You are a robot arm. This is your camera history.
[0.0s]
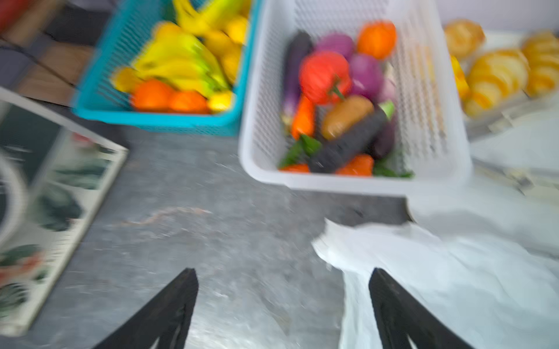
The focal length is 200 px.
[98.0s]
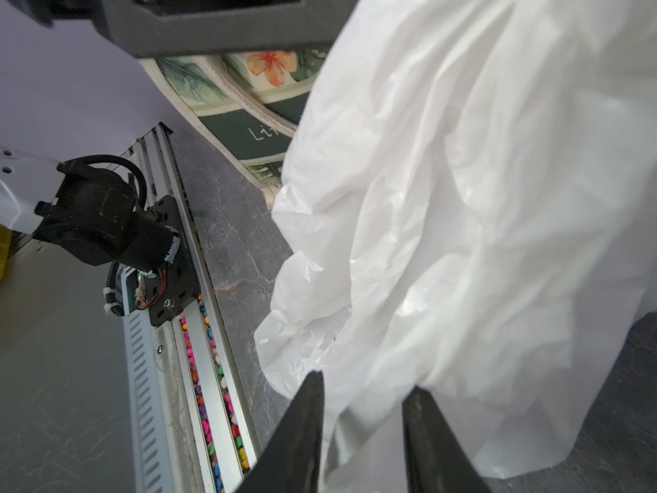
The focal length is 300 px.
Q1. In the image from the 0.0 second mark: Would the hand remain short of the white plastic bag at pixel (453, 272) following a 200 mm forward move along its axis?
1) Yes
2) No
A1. 2

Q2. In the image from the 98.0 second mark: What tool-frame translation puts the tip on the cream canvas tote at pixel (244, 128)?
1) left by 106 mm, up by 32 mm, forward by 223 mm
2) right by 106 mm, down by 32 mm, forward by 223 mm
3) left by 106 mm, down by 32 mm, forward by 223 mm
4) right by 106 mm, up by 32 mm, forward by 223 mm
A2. 1

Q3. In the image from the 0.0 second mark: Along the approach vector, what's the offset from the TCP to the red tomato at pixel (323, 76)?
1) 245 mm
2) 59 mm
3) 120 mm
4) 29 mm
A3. 1

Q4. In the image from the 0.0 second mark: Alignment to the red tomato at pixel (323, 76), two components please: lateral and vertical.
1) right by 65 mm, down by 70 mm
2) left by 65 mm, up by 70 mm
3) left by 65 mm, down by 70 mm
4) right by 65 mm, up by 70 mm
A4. 4

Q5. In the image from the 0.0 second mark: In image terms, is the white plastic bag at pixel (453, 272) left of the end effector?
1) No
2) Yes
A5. 1

